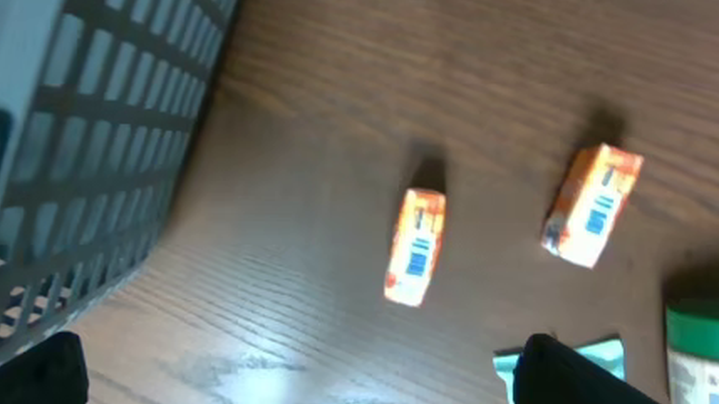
please estimate depth for the surface at (31,15)
Roughly 14.2 cm.
Could you work out the distance between the surface at (302,69) and the surface at (31,15)?
Roughly 27.7 cm.
Would you say the surface at (409,111) sits under 30 cm away from the camera? Answer yes or no.
No
Looking at this photo, what's the depth of the surface at (302,69)?
It's roughly 41.0 cm from the lens.
